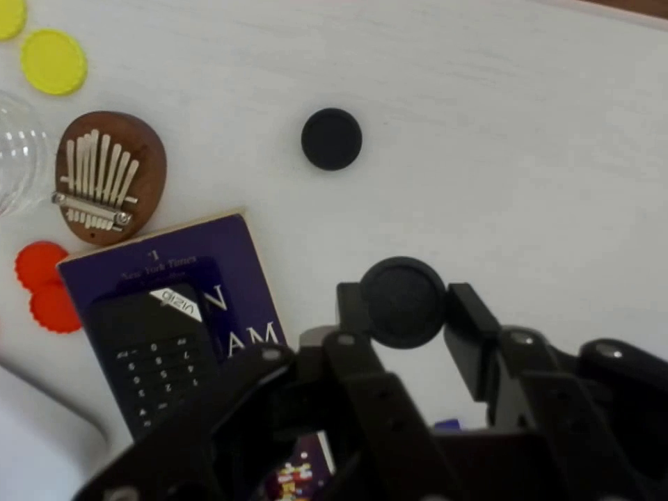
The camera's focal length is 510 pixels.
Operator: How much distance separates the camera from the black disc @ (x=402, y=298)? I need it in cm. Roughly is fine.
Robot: 17 cm from the camera.
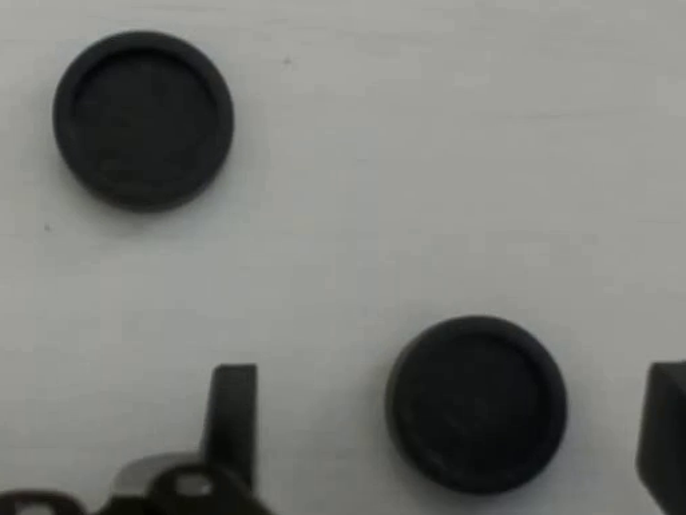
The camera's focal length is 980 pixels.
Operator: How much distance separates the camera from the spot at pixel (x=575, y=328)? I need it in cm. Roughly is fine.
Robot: 18 cm from the camera.
